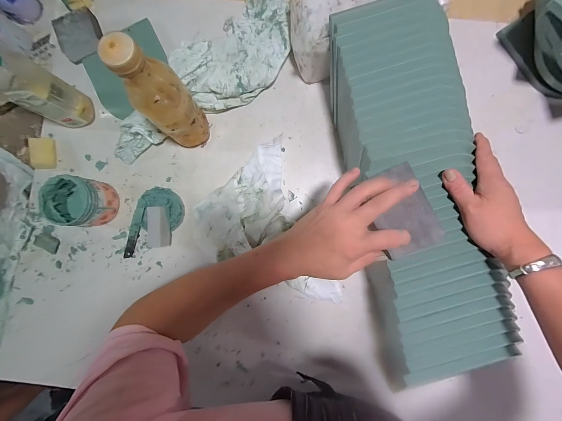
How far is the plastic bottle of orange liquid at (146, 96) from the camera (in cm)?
34.9
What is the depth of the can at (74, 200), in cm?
40.9
